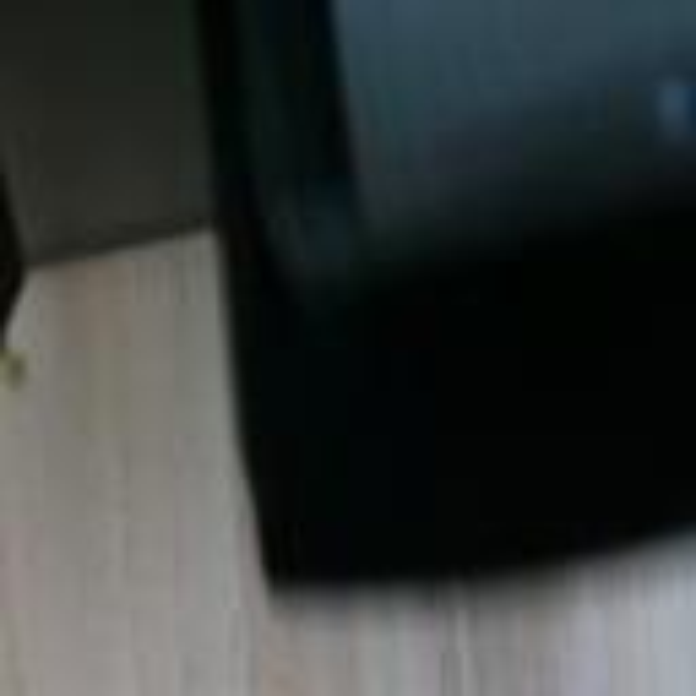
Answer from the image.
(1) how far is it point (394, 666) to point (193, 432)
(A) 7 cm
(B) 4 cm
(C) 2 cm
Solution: A
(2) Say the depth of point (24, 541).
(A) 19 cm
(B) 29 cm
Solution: A
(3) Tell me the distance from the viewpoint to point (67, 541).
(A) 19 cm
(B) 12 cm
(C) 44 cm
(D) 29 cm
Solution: A
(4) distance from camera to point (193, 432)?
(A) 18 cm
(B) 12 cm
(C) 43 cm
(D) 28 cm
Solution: A
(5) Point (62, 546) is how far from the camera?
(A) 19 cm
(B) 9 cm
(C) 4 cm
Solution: A
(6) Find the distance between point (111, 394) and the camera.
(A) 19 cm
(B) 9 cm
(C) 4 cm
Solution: A
